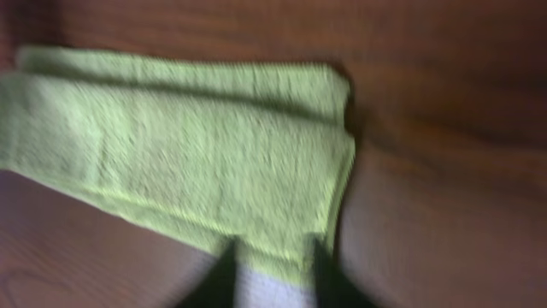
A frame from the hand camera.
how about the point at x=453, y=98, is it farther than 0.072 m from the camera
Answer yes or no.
Yes.

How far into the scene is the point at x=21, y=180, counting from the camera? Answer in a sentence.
From the lens, the point at x=21, y=180 is about 0.27 m away.

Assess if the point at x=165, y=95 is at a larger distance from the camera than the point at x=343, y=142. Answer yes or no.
Yes.

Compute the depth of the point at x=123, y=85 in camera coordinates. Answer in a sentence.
The distance from the camera to the point at x=123, y=85 is 0.21 m.

